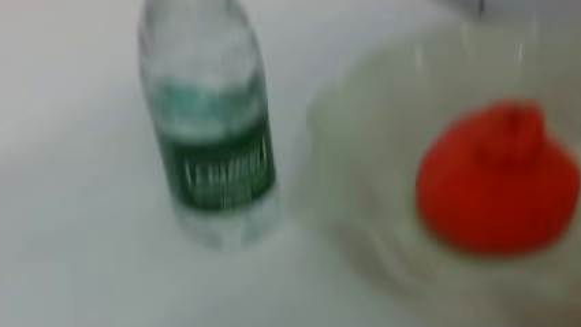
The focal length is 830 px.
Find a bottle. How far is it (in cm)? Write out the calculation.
Location: (203, 80)
Edges: (145, 91), (262, 76)
Span in pixels = √((262 - 145)² + (91 - 76)²) = 118 px
Real span ≈ 5.5 cm
Distance from the camera = focal length × real span / span in pixels = 830 × 5.5 / 118 = 38.7 cm
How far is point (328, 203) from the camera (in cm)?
41.8
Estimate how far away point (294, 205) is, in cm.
47.2
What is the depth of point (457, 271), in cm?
42.2
